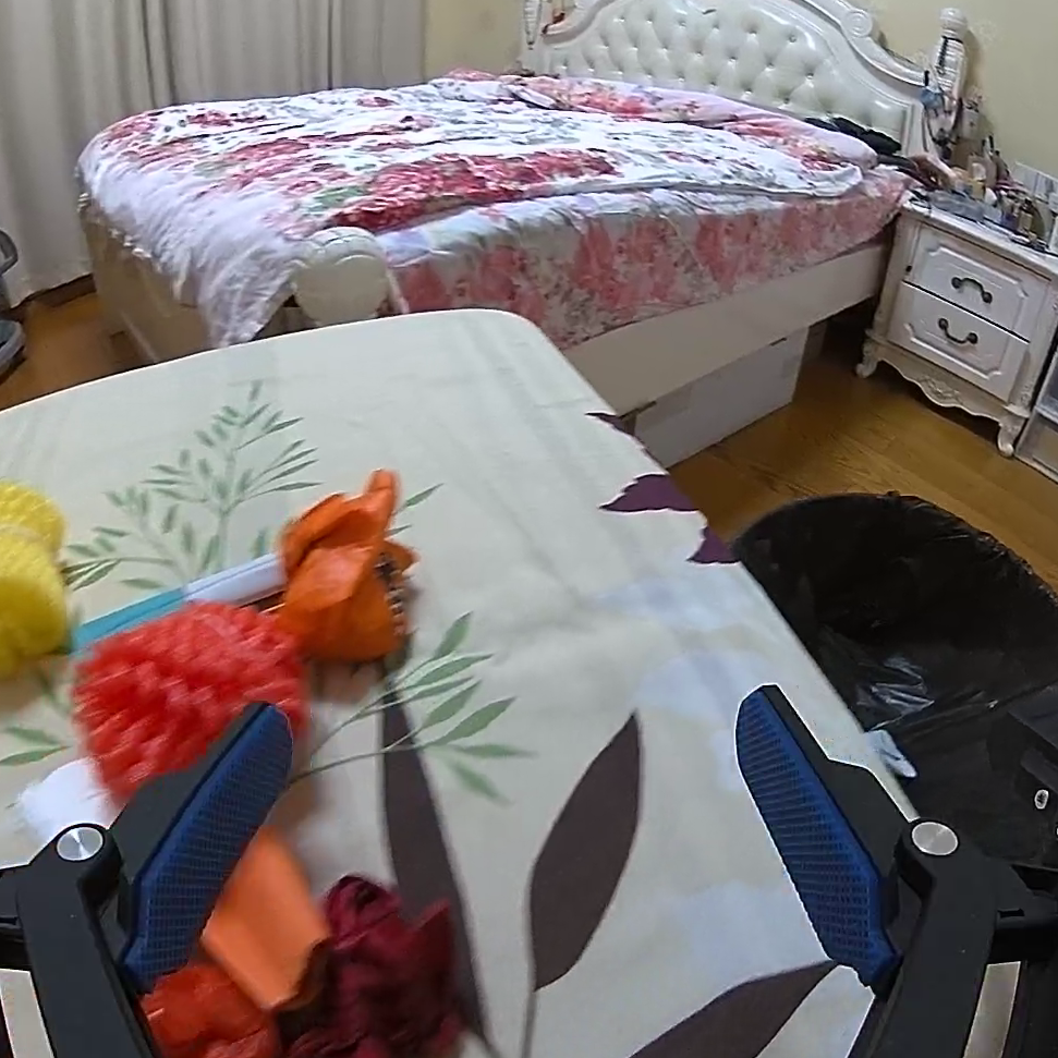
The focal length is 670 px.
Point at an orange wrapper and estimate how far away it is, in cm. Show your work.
Location: (345, 582)
Edge pixels: (334, 665), (352, 495)
Size in the image = √((352 − 334)² + (665 − 495)²) = 171 px
Real size ≈ 5.6 cm
Distance = focal length × real size / size in the image = 670 × 5.6 / 171 = 21.9 cm
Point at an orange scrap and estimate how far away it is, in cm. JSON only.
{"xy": [263, 931], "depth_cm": 12.6}
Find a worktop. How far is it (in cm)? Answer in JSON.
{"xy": [591, 623], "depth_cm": 23.5}
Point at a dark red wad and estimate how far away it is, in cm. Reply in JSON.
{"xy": [384, 995], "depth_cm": 12.1}
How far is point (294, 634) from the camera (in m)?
0.200
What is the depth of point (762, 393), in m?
1.451
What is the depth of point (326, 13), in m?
2.242
